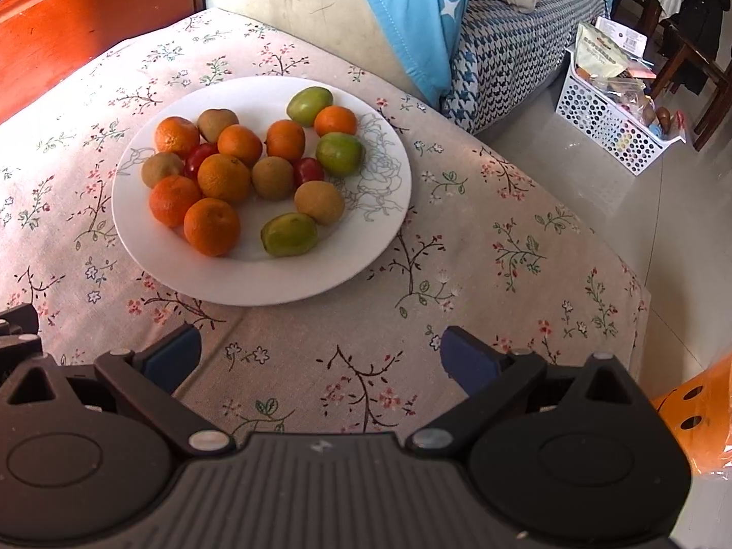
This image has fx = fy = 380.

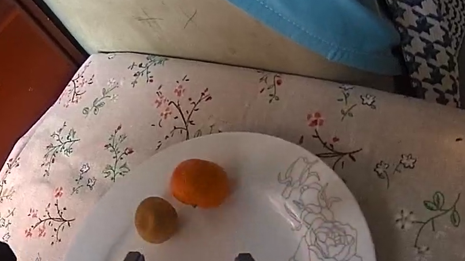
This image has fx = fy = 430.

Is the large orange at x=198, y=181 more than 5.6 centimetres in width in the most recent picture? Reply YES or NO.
NO

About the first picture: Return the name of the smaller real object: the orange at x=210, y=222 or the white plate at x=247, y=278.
orange

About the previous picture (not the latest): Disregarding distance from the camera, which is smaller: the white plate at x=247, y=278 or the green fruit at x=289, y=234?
green fruit

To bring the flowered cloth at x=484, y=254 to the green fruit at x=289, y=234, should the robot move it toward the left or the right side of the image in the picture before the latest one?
left

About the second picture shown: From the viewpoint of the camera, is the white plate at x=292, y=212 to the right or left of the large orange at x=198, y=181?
right

